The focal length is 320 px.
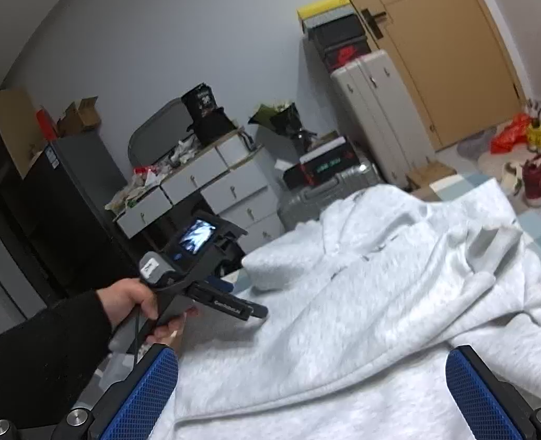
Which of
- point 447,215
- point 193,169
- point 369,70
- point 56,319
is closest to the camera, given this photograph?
point 56,319

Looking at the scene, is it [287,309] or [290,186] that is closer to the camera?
[287,309]

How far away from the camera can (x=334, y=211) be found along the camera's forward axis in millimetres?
549

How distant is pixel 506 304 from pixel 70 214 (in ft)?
7.391

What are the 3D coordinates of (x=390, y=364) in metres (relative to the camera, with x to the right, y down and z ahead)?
(0.101, 0.122, 0.240)

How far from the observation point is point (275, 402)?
27.6 centimetres

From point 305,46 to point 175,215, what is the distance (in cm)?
130.4

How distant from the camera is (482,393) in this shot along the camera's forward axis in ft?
0.229

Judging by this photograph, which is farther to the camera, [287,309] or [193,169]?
[193,169]

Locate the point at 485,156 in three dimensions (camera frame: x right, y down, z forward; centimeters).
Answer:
(109.1, -35.9, 137.6)

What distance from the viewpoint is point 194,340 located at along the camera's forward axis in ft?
1.452

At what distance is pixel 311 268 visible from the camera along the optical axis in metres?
0.457

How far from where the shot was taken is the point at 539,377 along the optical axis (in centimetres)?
12.2

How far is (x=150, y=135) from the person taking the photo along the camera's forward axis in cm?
197.6

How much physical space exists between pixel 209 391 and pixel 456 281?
300mm

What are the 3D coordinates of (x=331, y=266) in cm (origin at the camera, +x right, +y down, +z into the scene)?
(8.4, 6.4, 43.4)

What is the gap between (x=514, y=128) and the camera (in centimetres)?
127.7

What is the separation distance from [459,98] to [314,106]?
2.993ft

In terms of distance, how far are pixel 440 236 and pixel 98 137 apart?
2.429 metres

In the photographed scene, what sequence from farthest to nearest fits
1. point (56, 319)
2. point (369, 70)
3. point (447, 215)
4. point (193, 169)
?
point (193, 169), point (369, 70), point (447, 215), point (56, 319)

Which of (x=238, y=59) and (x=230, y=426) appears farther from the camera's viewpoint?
(x=238, y=59)

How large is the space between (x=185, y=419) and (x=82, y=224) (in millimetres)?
1905

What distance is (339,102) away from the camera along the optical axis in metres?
1.801
